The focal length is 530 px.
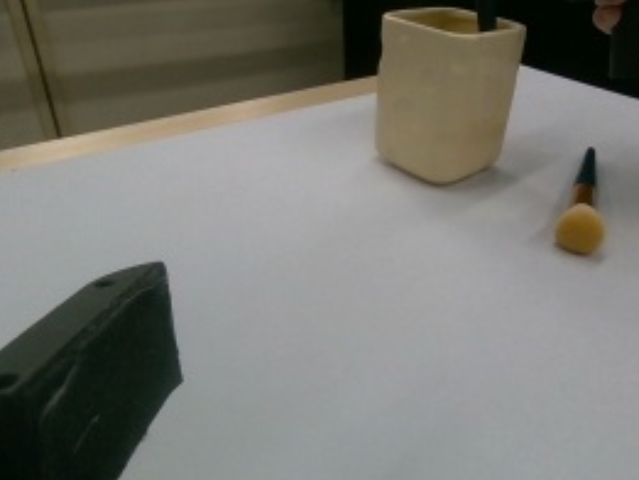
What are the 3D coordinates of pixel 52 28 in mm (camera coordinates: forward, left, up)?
(1333, 634, 506)

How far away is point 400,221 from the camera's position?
1.135 feet

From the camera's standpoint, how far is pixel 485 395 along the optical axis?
0.222 m

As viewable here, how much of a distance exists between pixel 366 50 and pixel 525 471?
1378 mm

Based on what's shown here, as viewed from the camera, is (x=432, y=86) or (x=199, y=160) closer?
(x=432, y=86)

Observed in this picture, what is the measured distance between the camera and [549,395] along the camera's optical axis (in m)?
0.222

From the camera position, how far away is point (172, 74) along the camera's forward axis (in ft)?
5.095

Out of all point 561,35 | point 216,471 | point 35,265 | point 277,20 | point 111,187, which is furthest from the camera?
point 277,20

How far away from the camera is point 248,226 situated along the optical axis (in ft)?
1.106

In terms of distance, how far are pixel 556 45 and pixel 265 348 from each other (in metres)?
0.966

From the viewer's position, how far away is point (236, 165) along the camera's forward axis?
0.412 meters

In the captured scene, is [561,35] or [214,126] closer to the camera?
[214,126]

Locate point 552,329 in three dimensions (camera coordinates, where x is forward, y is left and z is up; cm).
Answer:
(25.8, -11.8, -4.5)

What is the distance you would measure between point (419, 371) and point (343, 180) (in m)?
0.191

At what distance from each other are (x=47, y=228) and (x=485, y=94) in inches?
11.45

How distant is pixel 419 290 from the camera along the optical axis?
0.933 ft

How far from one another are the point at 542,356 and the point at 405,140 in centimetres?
19.6

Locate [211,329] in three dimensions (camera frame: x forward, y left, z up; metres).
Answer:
(0.258, 0.051, -0.043)

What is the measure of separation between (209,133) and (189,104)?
1237 mm

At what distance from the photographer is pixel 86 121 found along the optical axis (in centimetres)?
147.7

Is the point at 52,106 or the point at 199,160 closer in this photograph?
the point at 199,160

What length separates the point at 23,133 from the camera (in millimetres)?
1388

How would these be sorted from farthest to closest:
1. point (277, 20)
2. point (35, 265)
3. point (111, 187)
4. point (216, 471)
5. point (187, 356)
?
point (277, 20)
point (111, 187)
point (35, 265)
point (187, 356)
point (216, 471)
